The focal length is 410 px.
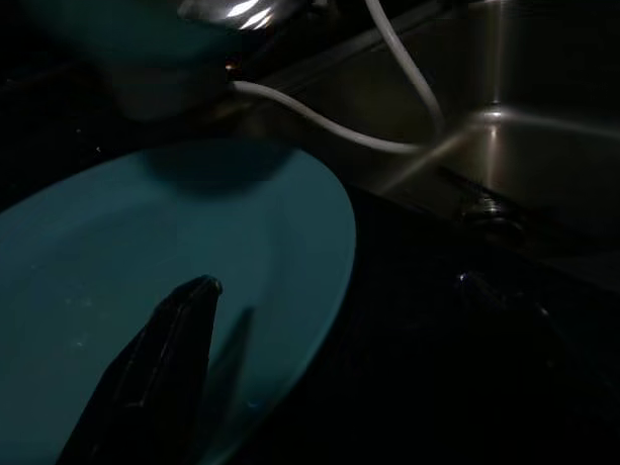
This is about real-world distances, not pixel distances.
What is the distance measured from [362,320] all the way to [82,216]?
18.4 cm

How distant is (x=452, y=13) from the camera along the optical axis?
509mm

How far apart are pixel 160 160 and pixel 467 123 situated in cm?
46.4

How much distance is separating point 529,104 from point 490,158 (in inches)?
3.97

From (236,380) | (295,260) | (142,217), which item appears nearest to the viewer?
(236,380)

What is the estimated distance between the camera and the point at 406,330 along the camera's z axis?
11.9cm

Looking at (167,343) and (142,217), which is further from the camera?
(142,217)

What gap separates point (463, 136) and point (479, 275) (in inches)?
20.37

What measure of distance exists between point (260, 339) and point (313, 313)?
0.017 metres

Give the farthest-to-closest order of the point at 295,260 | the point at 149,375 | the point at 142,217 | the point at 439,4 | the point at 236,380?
the point at 439,4, the point at 142,217, the point at 295,260, the point at 236,380, the point at 149,375

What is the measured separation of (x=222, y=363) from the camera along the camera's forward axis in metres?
0.115

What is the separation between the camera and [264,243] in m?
0.162

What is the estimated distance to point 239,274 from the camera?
0.154 m

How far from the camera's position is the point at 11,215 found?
0.232 m

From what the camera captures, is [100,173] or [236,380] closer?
[236,380]

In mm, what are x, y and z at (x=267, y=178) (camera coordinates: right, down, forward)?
(-21, -27, 201)

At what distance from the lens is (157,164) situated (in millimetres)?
248

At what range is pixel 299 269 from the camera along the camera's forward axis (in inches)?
5.63

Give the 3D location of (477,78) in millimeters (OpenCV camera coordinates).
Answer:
(232, -213, 564)

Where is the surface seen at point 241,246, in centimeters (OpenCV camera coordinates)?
(-2.8, 0.5, 16.8)

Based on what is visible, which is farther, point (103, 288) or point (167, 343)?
point (103, 288)

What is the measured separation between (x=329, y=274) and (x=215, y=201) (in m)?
0.090

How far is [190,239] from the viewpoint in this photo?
189 mm
